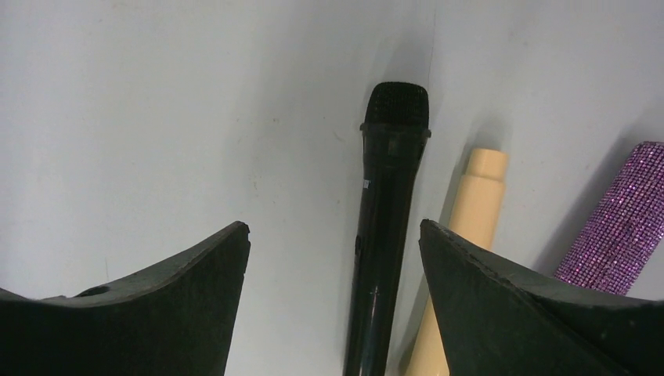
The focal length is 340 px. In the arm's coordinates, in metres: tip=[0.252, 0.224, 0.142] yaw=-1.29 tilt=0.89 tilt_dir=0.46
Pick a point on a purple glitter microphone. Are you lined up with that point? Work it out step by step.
Purple glitter microphone: pixel (614, 246)
Going straight down, the gripper lands at: (363, 211)
Offset right in the picture ≈ 0.163 m
Offset up in the picture ≈ -0.021 m
Picture right, in the arm's axes = (cos(yaw), sin(yaw)) = (cos(-1.29), sin(-1.29)) = (0.277, -0.961)
Picture up, in the arm's axes = (-sin(yaw), cos(yaw)) = (0.961, 0.277)
Move = offset right × picture right + offset up × picture up = 0.163 × (0.277, -0.961) + (-0.021) × (0.961, 0.277) = (0.025, -0.162) m
Target = tip + move = (0.252, 0.224) + (0.025, -0.162) = (0.277, 0.062) m
Distance to move = √(0.025² + (-0.162)²) = 0.164 m
Lined up (within 0.02 m)? 0.164 ≥ 0.02, so no
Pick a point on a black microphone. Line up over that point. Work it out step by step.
Black microphone: pixel (395, 127)
Going straight down, the gripper lands at: (363, 211)
Offset right in the picture ≈ 0.023 m
Offset up in the picture ≈ 0.057 m
Picture right, in the arm's axes = (cos(yaw), sin(yaw)) = (cos(-1.29), sin(-1.29)) = (0.277, -0.961)
Picture up, in the arm's axes = (-sin(yaw), cos(yaw)) = (0.961, 0.277)
Move = offset right × picture right + offset up × picture up = 0.023 × (0.277, -0.961) + 0.057 × (0.961, 0.277) = (0.061, -0.006) m
Target = tip + move = (0.252, 0.224) + (0.061, -0.006) = (0.313, 0.218) m
Distance to move = √(0.061² + (-0.006)²) = 0.061 m
Lined up already (within 0.02 m)? 0.061 ≥ 0.02, so no
